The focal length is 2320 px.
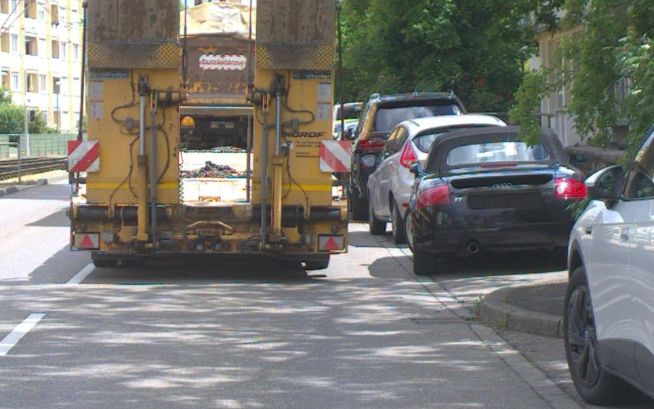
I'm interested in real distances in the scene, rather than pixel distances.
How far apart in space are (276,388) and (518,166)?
9.38 m

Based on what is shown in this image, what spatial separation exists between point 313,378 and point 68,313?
176 inches

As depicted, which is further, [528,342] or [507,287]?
[507,287]

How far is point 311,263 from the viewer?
2227 centimetres

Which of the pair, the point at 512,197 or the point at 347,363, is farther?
the point at 512,197

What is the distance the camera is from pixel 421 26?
156 feet

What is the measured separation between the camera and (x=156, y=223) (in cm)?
2045

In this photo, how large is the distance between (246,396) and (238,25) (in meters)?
19.4

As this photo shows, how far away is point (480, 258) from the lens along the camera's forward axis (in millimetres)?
21497

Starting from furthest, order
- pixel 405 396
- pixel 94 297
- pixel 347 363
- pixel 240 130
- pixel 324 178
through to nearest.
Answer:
pixel 240 130
pixel 324 178
pixel 94 297
pixel 347 363
pixel 405 396

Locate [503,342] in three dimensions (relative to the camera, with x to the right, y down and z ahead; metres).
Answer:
(1.18, 0.91, 15.64)

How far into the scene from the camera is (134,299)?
1915 cm

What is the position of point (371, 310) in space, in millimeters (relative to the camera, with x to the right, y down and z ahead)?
(346, 820, 18040)

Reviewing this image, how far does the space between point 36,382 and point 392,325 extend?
4136 mm

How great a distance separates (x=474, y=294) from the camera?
19576mm

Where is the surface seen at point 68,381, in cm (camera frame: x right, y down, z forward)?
(-147, 101, 1325)

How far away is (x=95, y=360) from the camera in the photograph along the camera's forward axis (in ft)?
47.4

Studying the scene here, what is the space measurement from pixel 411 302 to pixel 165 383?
6.09m

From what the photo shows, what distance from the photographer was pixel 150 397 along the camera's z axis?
1259 centimetres

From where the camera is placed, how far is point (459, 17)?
4623 cm

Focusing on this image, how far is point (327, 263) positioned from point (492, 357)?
777 centimetres

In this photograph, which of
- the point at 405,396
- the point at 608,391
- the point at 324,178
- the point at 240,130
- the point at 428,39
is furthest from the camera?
the point at 428,39

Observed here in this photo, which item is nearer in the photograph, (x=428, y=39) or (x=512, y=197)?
(x=512, y=197)
